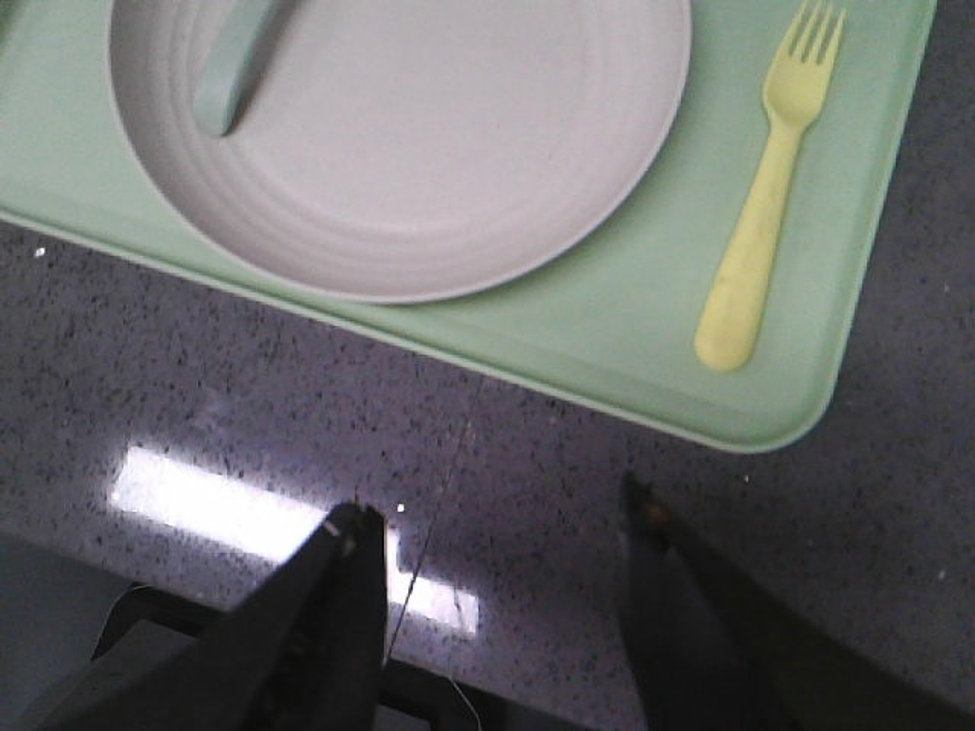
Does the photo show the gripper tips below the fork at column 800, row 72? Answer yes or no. yes
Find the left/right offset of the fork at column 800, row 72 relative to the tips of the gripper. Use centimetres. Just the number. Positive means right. 12.5
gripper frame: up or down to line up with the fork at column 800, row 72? up
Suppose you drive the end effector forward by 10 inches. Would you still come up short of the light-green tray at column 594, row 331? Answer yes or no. no
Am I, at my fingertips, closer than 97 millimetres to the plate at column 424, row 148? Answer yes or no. no
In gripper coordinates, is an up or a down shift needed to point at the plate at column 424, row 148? up
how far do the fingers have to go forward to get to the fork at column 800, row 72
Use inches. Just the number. 9.1
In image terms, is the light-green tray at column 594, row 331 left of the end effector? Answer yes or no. no
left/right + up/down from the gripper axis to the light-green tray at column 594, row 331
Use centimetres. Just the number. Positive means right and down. 4.0, 2.7
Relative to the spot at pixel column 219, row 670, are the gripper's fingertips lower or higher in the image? higher
